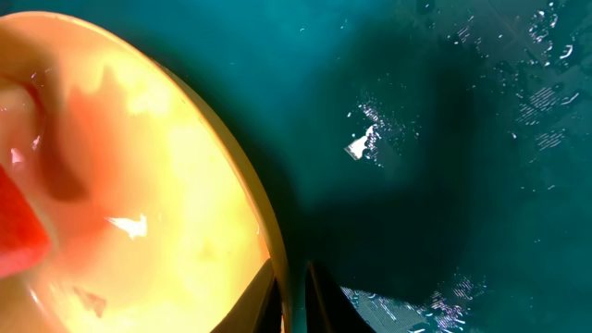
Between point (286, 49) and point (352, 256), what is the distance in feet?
0.22

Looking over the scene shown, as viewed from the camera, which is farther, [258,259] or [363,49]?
[258,259]

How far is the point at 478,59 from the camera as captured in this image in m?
0.07

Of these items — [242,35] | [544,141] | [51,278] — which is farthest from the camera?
[51,278]

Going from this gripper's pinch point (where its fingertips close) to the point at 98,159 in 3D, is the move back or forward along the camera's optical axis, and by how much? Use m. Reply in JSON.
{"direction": "forward", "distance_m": 0.025}

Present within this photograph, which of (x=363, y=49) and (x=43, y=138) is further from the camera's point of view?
(x=43, y=138)

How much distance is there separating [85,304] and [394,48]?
6.56 inches

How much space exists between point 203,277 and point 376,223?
68 mm

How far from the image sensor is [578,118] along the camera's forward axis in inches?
2.62

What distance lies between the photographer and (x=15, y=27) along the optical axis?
0.12 metres

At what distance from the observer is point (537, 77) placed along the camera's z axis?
68 mm

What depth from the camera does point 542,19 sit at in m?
0.07

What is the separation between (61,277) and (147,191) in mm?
75

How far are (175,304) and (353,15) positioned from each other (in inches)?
4.80

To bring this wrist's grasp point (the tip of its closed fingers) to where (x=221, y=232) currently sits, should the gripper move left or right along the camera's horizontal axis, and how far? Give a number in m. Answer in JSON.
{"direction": "left", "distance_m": 0.025}

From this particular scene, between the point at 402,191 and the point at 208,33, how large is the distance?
3.01 inches

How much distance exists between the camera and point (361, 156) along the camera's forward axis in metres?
0.09

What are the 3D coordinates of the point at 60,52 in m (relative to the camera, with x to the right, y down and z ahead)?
(-0.091, -0.044, 0.116)

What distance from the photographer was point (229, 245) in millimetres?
105

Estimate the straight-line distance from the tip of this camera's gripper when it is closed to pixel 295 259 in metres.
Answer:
0.007

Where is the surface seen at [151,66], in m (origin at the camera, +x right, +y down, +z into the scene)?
(-0.048, -0.034, 0.101)

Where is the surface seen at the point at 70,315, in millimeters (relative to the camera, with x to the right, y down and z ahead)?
(-106, 72, 142)

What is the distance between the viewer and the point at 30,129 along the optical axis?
0.434 ft

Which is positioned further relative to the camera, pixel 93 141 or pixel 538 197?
pixel 93 141

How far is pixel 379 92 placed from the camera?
3.17 inches

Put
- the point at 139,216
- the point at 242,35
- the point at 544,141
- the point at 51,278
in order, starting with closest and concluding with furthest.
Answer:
the point at 544,141 < the point at 242,35 < the point at 139,216 < the point at 51,278

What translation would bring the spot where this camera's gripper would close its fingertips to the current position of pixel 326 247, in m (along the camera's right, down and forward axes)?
(0.011, -0.008, 0.002)
